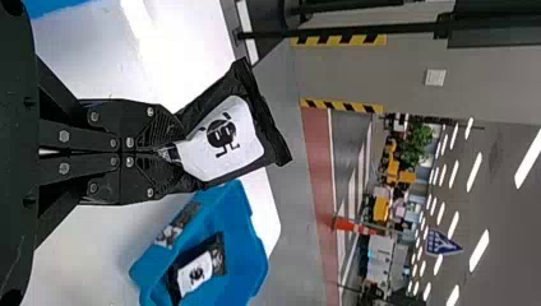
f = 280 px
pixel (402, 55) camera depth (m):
2.09
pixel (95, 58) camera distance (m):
0.32
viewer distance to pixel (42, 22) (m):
0.27
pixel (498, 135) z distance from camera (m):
5.20
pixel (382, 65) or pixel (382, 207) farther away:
pixel (382, 207)
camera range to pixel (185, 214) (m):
0.45
